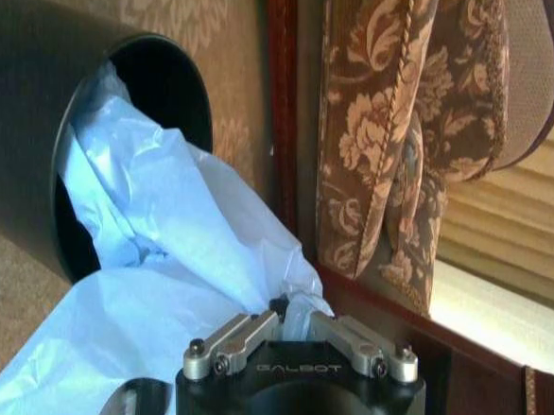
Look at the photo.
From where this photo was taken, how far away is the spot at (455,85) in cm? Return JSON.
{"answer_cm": 123.1}
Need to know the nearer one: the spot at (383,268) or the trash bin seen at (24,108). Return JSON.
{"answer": "trash bin seen at (24,108)"}
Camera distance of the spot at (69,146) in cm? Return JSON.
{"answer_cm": 24.0}
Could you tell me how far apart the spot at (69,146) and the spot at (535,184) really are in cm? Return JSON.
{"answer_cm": 282.5}
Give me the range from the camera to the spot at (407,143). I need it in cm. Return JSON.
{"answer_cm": 105.9}
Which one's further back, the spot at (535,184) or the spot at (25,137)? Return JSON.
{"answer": "spot at (535,184)"}
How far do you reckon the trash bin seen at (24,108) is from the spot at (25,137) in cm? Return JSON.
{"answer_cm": 2.0}
